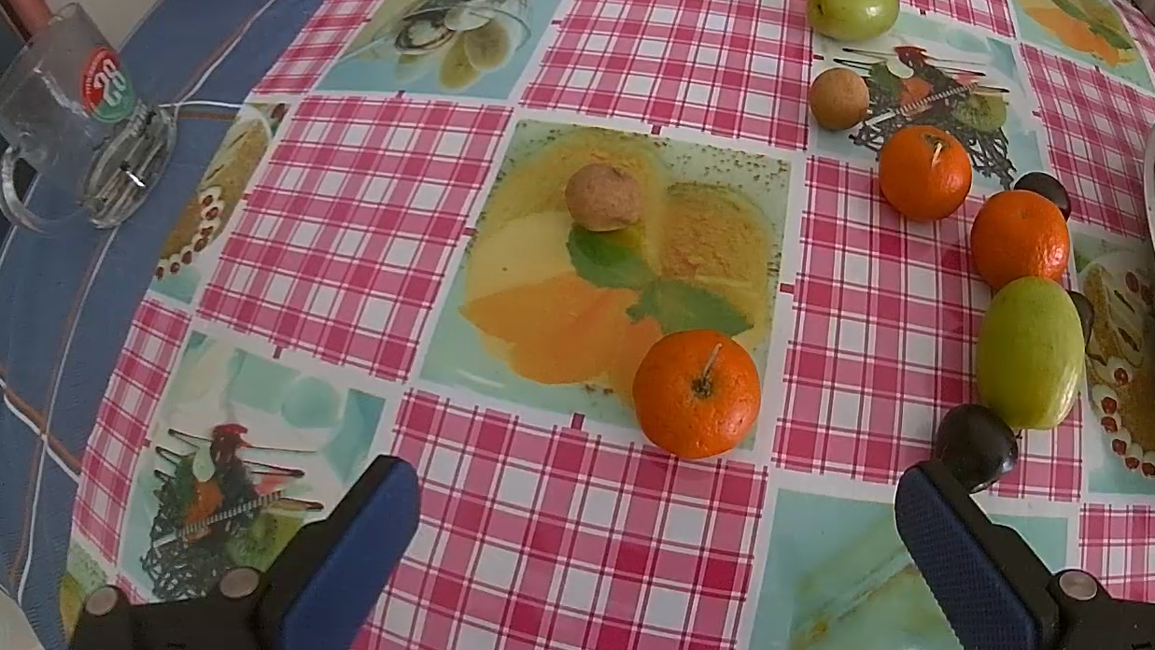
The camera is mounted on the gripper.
Q: Which direction, right or left, in the image should the green fruit at (x=1028, y=353) be carried to place it onto the small brown fruit at (x=603, y=197)?
A: Left
Q: Suppose the small brown fruit at (x=603, y=197) is pushed on its right side, camera view. Does it slide toward the green fruit at (x=1028, y=353)?
A: No
Q: To move the orange at (x=924, y=163) away from the middle of the image, do I slide it left or right?
A: Right
